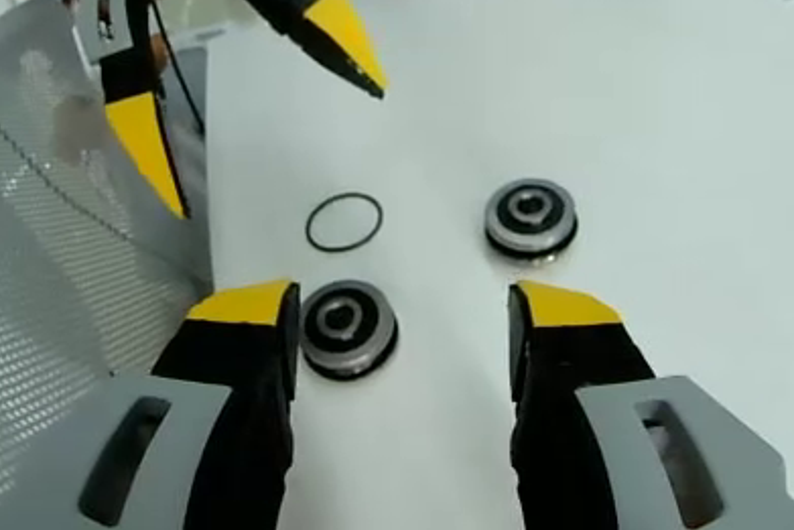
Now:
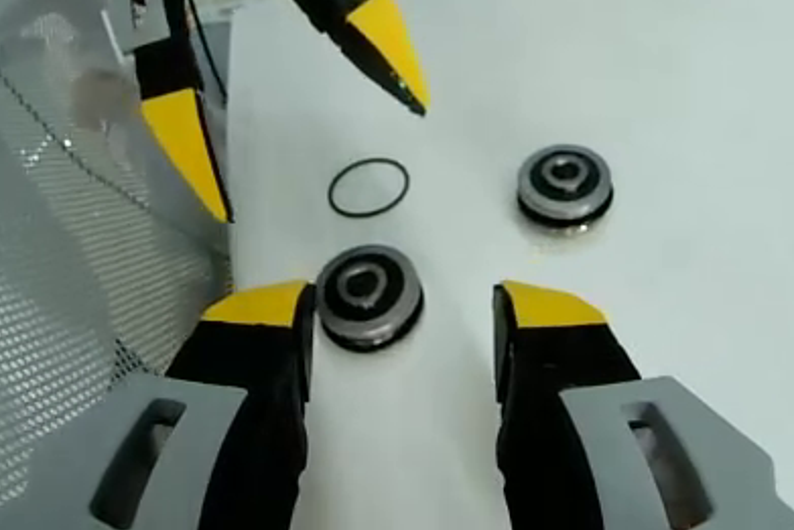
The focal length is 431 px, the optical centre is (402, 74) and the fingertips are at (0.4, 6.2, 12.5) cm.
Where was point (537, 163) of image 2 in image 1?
[503, 198]
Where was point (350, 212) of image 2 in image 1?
[326, 246]
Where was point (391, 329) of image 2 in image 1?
[369, 359]
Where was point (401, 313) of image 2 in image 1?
[377, 345]
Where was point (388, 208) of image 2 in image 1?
[363, 242]
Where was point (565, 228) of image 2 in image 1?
[533, 259]
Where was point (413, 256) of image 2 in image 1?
[387, 290]
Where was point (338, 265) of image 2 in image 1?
[317, 299]
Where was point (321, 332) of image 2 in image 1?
[303, 357]
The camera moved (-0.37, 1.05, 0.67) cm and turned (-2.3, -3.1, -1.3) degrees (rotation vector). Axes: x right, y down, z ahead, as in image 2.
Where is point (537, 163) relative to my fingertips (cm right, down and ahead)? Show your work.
Same point in image 1: (503, 198)
Lens distortion: too large to triangulate
Depth ≈ 18.5 cm
Right of the camera ≈ 6.1 cm
Down from the camera ≈ 4.0 cm
Offset = (right, down, depth) - fingertips = (6.1, 4.0, 18.5) - (0.4, 6.2, 12.5) = (5.7, -2.2, 6.0) cm
Would closing now pinch that exact spot? no
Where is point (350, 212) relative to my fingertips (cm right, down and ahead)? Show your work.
Same point in image 1: (326, 246)
Lens distortion: too large to triangulate
Depth ≈ 20.9 cm
Right of the camera ≈ -2.6 cm
Down from the camera ≈ 7.0 cm
Offset = (right, down, depth) - fingertips = (-2.6, 7.0, 20.9) - (0.4, 6.2, 12.5) = (-3.0, 0.8, 8.4) cm
Would closing now pinch that exact spot? no
